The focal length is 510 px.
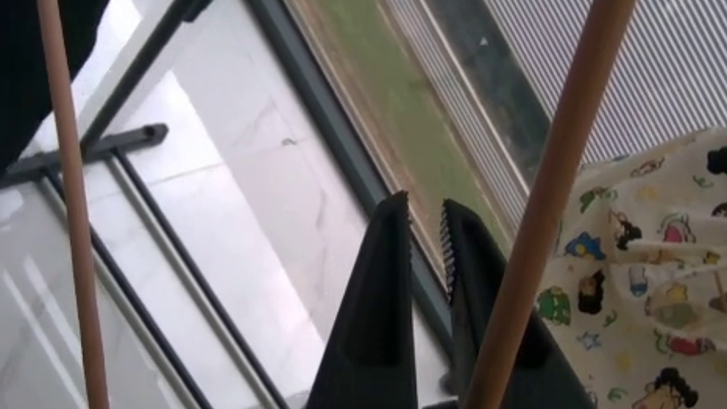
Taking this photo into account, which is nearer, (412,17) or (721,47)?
(721,47)

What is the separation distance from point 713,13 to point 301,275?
1.060 m

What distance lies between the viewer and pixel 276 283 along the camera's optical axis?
1.177m

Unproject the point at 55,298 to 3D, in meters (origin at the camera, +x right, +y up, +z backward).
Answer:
(-0.519, -0.160, -0.854)

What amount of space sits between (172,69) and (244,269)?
499mm

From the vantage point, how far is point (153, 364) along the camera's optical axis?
919mm

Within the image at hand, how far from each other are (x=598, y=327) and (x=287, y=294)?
30.16 inches

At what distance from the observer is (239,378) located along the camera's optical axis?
102.1 centimetres

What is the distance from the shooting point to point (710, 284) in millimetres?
511

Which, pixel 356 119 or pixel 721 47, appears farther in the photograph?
pixel 356 119

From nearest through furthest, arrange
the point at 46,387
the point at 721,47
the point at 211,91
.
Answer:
the point at 46,387 → the point at 721,47 → the point at 211,91

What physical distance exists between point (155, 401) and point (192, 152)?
537 millimetres

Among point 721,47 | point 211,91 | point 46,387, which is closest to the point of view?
point 46,387

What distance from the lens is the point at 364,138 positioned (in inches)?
58.62

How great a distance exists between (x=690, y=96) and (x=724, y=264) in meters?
0.727

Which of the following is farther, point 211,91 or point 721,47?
point 211,91

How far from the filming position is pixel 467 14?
1.251 m

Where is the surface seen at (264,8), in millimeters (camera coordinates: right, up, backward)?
(-277, 549, -1447)

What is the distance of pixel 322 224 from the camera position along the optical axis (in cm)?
134.7

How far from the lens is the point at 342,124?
147.1 centimetres

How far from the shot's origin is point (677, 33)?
3.464ft

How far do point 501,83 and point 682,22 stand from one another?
0.398 m

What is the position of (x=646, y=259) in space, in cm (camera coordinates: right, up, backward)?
(32.1, -6.3, -55.6)
